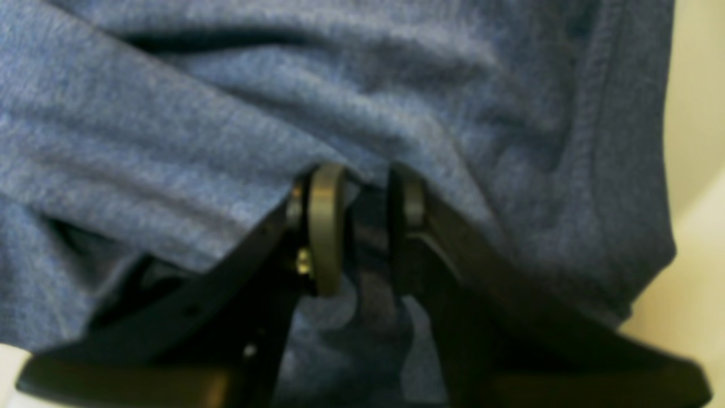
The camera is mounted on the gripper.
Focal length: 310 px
- How far off is pixel (507, 149) from the cloth located at (284, 113)?
- The distance from the cloth located at (284, 113) to pixel (507, 149) is 8.3 centimeters.
- Compare the cloth located at (284, 113) with pixel (218, 284): which one is closer to the camera?
- In the comparison between the cloth located at (284, 113) and pixel (218, 284), the closer to the camera is pixel (218, 284).
- Pixel (534, 161) — depth?
- In camera coordinates, pixel (534, 161) has a depth of 11.4 centimeters.
- what is distance between pixel (290, 62) and pixel (320, 114)
- In the real scene, pixel (290, 62) and pixel (320, 114) are separated by 2.2 centimeters, point to point.
- Does the gap between the lens and pixel (320, 114) exceed 20 centimeters? Return a boolean.
- False
- i need the depth for pixel (290, 62)
- Pixel (290, 62) sits 11.0 centimeters from the camera.
